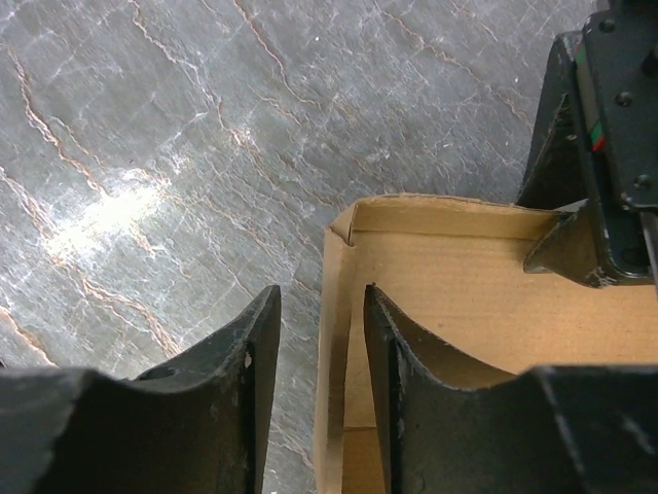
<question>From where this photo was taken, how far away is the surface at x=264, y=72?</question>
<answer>16.9 cm</answer>
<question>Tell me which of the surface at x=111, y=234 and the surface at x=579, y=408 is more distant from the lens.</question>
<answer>the surface at x=111, y=234</answer>
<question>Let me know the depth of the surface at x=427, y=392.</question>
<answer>6.0 cm</answer>
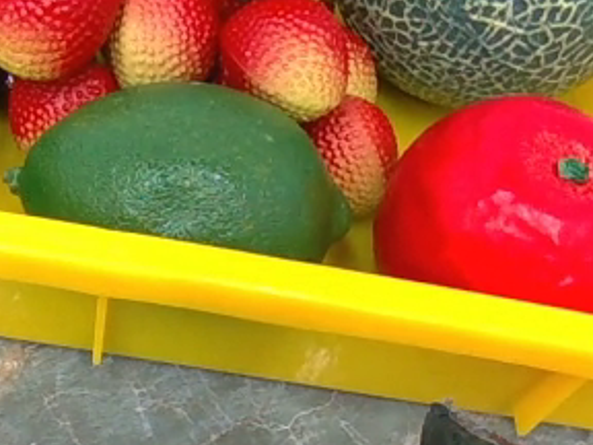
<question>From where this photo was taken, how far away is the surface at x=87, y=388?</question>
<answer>22.2 cm</answer>
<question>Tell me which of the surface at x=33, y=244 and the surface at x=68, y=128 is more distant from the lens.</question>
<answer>the surface at x=68, y=128</answer>
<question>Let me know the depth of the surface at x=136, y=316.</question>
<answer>20.4 cm</answer>
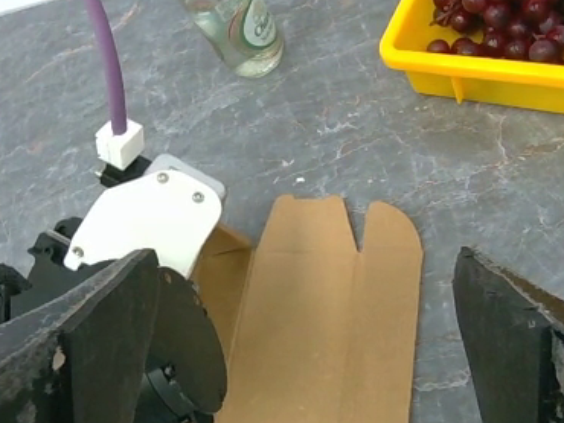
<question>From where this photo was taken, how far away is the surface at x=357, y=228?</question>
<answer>47.4 cm</answer>
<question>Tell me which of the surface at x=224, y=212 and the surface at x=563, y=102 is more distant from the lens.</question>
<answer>the surface at x=224, y=212</answer>
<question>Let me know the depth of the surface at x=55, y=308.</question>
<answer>11.0 cm</answer>
